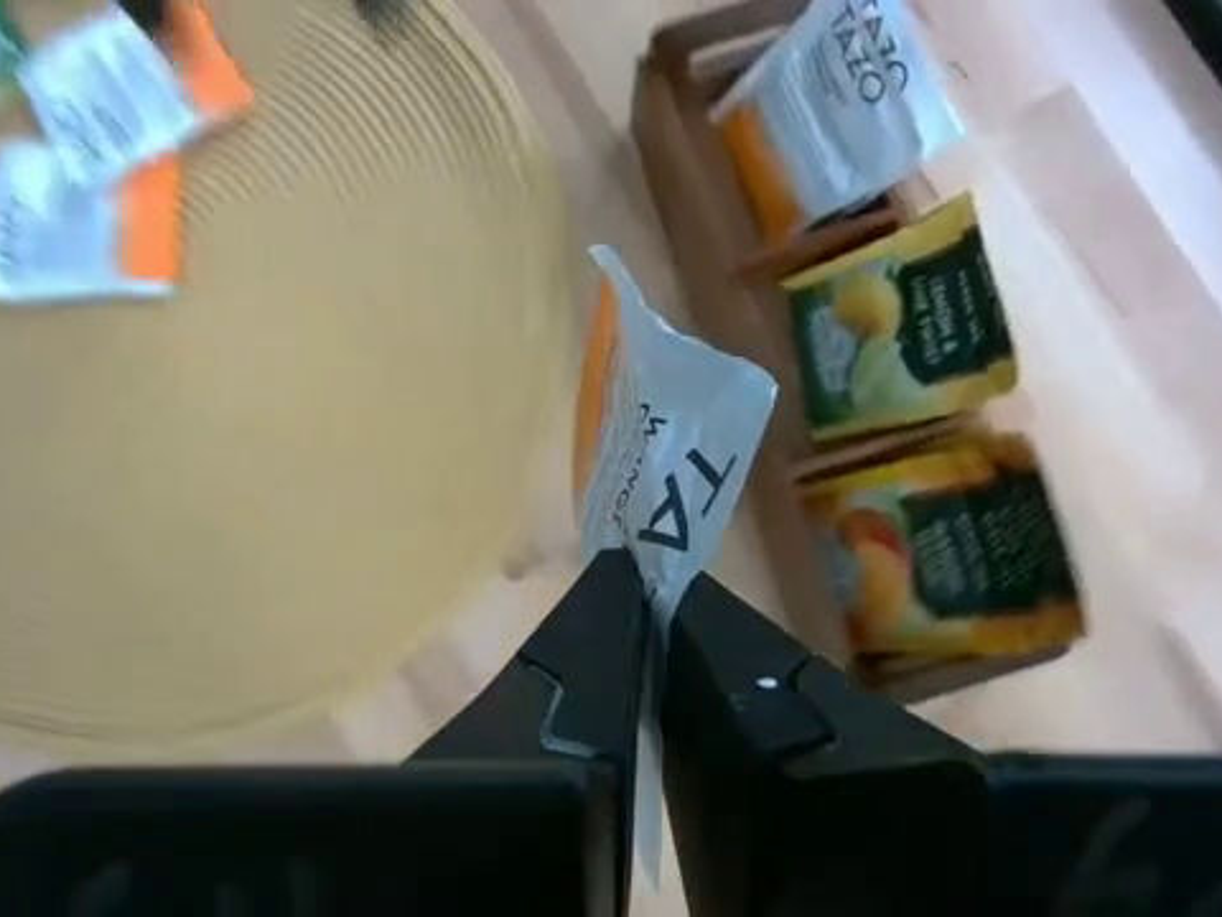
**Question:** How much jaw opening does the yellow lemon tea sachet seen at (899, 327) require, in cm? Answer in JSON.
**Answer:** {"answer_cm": 7.5}

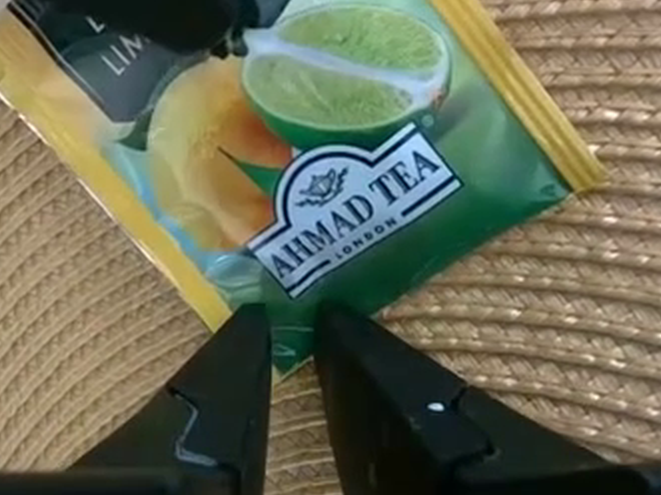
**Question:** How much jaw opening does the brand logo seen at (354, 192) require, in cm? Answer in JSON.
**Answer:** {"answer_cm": 1.6}

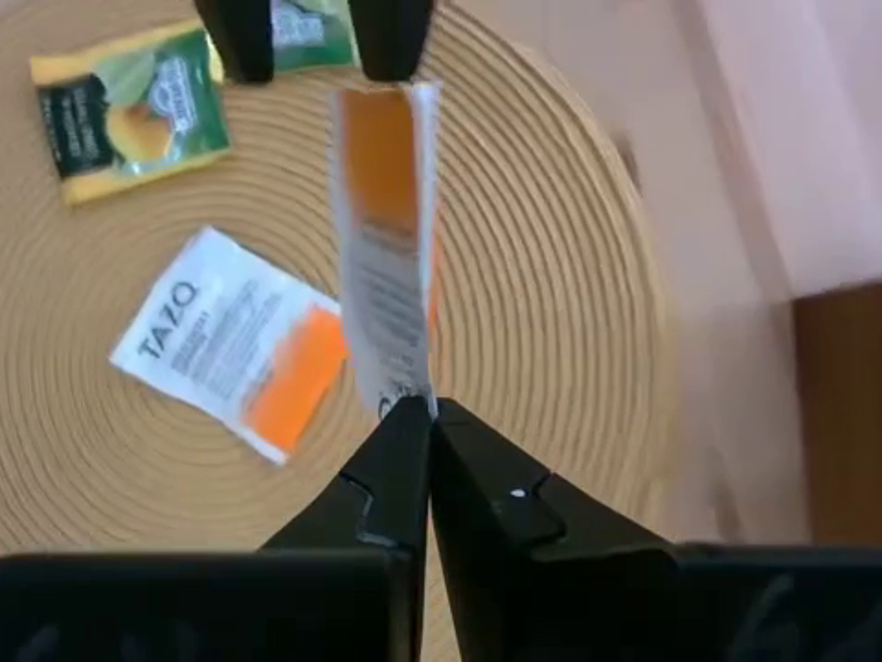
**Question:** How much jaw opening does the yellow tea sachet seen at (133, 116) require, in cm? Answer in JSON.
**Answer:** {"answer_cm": 7.4}

